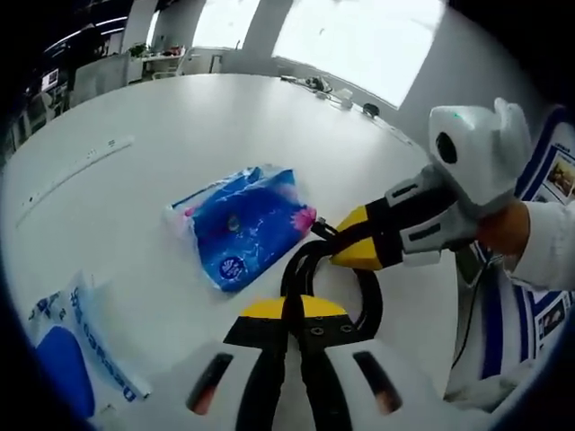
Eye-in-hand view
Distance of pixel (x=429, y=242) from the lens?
About 11.3 cm.
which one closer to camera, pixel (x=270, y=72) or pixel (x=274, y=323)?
Pixel (x=274, y=323).
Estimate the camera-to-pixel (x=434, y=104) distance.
About 126.3 cm.
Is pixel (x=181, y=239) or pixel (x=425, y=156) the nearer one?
Pixel (x=181, y=239).
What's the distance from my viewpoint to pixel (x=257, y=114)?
About 40.9 cm.
